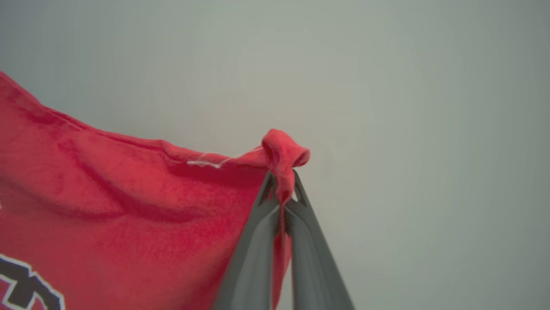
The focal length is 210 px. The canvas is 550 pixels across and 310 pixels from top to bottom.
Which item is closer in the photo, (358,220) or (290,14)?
(290,14)

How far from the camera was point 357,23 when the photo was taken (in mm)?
312

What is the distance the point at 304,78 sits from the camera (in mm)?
354

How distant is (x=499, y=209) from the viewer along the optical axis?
30.1 centimetres

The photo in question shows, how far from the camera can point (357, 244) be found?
39.1 centimetres

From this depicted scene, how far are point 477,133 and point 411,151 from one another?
0.087m

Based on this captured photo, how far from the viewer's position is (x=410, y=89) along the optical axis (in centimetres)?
30.8

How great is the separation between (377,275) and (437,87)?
0.337 meters

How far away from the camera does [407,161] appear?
1.088 ft

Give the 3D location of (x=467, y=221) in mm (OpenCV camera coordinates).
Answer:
(309, 106, 324)

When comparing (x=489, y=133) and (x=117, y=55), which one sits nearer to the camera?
(x=489, y=133)

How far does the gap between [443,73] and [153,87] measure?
20.87 inches

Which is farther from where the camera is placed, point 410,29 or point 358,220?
point 358,220

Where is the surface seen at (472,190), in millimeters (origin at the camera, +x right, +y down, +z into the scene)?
(301, 54, 307)

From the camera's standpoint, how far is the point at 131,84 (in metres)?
0.458

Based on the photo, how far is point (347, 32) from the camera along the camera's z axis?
0.320 m

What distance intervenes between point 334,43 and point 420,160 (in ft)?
0.747

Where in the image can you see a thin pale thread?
(218, 166)
